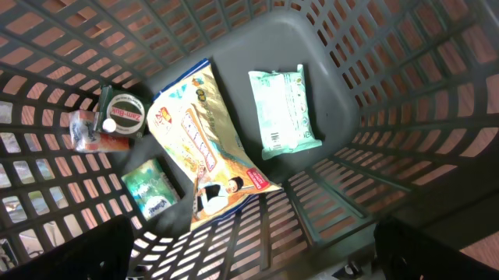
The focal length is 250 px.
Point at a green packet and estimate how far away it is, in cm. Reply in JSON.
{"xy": [288, 138], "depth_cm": 34.7}
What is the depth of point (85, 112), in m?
0.33
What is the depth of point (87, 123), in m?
0.33
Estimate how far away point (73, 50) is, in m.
0.26
